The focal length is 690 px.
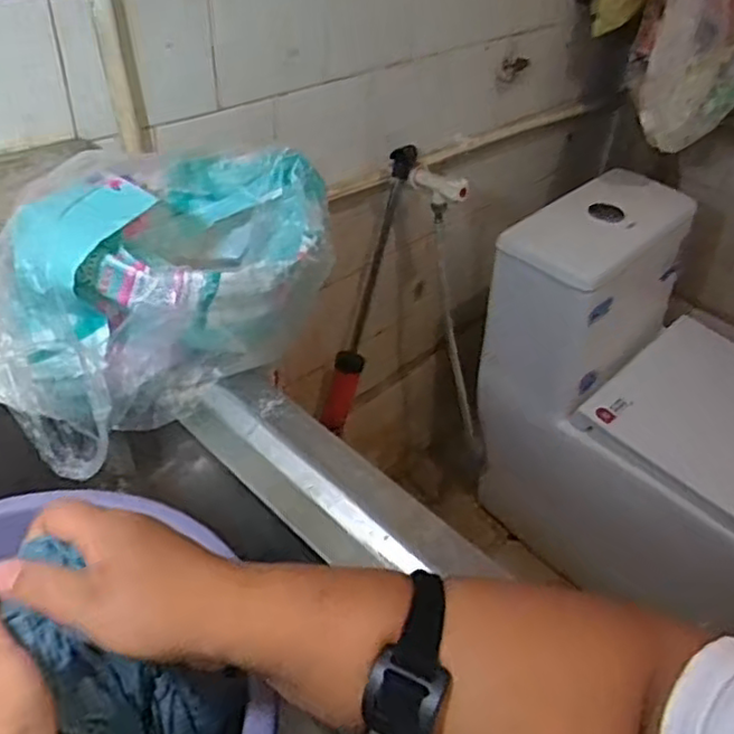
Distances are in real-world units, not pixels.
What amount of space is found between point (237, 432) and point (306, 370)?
23.29 inches

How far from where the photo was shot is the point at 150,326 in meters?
0.514

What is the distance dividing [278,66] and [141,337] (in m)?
0.412

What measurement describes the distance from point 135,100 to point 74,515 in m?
0.449

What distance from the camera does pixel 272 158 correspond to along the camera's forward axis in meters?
0.586

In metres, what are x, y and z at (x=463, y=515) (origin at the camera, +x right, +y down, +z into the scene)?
(0.215, 0.321, 1.526)

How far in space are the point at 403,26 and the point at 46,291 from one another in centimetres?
63.0

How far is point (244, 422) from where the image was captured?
0.549 m

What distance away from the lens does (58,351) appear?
1.735 ft

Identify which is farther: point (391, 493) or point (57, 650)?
point (391, 493)

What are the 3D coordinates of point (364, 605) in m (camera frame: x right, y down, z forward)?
(0.000, 0.116, 0.351)

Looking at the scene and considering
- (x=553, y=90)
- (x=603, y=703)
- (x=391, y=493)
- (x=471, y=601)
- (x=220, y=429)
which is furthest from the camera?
(x=553, y=90)

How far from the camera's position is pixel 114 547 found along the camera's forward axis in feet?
1.198

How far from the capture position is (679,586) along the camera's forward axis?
1.160 m

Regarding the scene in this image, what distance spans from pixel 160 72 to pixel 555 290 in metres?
0.590

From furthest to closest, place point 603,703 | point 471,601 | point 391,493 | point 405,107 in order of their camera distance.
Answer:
point 405,107
point 391,493
point 471,601
point 603,703

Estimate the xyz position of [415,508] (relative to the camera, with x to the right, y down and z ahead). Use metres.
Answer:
(0.035, 0.097, 0.486)

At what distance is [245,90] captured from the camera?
751mm

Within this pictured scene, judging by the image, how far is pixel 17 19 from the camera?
0.564m

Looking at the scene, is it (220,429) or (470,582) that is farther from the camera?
(220,429)

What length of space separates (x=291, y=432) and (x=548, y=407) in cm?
66.9

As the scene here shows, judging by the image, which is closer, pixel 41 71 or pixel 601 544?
pixel 41 71

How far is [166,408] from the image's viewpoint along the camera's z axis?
564 millimetres
